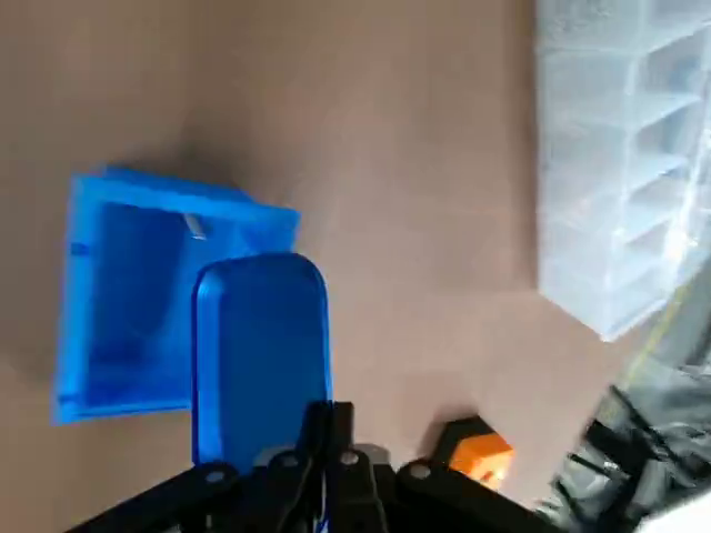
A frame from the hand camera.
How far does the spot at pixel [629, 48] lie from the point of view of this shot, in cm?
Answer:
30.2
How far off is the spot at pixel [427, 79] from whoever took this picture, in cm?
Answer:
33.6
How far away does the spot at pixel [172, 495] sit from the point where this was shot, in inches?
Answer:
3.7
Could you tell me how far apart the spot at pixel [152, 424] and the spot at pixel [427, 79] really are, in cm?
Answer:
35.8
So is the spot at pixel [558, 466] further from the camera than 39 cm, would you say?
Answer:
yes
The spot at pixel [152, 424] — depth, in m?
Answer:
0.355
